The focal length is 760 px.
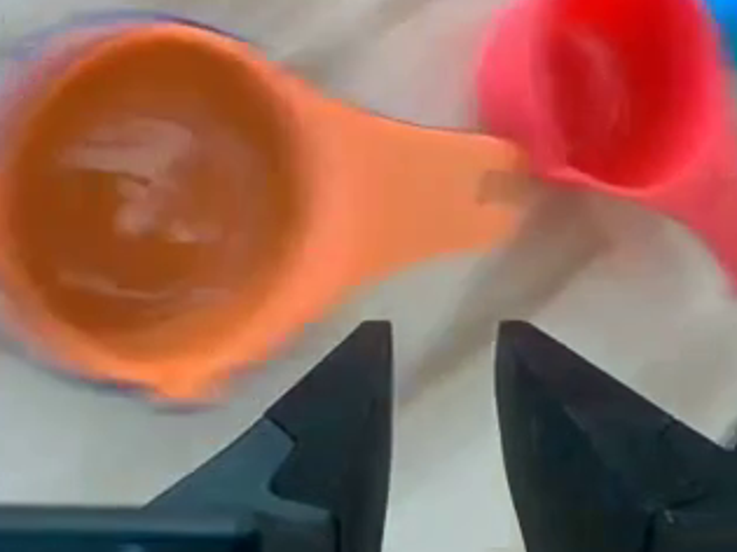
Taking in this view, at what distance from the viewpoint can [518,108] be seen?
8.95 inches

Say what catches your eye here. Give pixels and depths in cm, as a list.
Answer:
- orange measuring cup (134, 223): 20.9 cm

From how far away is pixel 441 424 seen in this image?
0.874 feet

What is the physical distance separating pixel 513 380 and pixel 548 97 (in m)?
0.193

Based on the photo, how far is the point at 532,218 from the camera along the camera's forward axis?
27.4 cm

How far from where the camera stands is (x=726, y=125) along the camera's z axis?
24.4 cm

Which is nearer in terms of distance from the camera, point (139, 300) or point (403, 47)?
point (139, 300)

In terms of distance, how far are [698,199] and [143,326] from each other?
176mm

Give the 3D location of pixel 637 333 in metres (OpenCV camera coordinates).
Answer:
(0.105, 0.022, 0.296)

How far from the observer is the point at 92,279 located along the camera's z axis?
8.07 inches

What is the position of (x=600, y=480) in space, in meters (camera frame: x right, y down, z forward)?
(0.021, 0.019, 0.070)

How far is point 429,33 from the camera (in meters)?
0.252

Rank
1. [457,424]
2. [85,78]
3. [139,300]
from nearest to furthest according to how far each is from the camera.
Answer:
[85,78]
[139,300]
[457,424]

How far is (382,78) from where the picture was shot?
0.812 ft

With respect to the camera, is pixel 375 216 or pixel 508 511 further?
pixel 508 511

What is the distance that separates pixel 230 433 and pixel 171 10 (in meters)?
0.130

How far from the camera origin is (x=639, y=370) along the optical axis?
0.977 feet

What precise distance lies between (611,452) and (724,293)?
27.3cm
